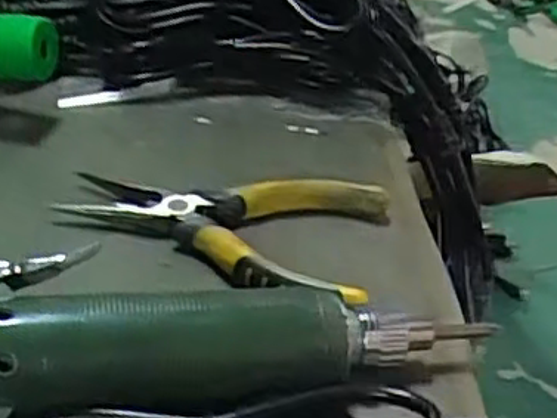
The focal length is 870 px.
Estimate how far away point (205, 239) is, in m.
0.402
